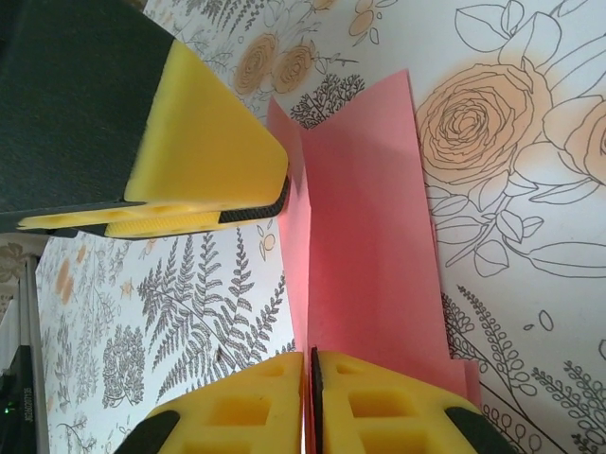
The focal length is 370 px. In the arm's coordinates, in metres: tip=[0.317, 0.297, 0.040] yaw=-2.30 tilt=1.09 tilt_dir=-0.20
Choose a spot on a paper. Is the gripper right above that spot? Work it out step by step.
Paper: pixel (369, 237)
Where the gripper would land: (371, 371)
Error right in the picture ≈ 0.006 m
Error up in the picture ≈ 0.041 m
Picture right, in the arm's axes = (cos(yaw), sin(yaw)) = (cos(-2.30), sin(-2.30)) = (-0.666, -0.746)
Picture up, in the arm's axes = (-sin(yaw), cos(yaw)) = (0.746, -0.666)
Move = error right * picture right + error up * picture up = 0.006 * (-0.666, -0.746) + 0.041 * (0.746, -0.666) = (0.027, -0.032) m
Goal = tip + move = (0.317, 0.297) + (0.027, -0.032) = (0.344, 0.265) m
Distance to move = sqrt(0.027^2 + (-0.032)^2) = 0.042 m
Lined up (within 0.02 m)? 0.042 >= 0.02, so no
